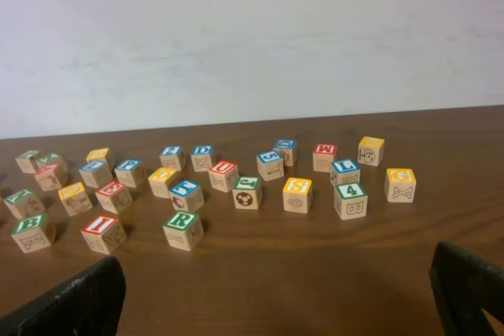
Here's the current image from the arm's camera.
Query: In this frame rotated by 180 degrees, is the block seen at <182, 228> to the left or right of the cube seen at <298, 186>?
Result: right
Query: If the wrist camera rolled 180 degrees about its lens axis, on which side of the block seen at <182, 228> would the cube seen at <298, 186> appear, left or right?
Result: left
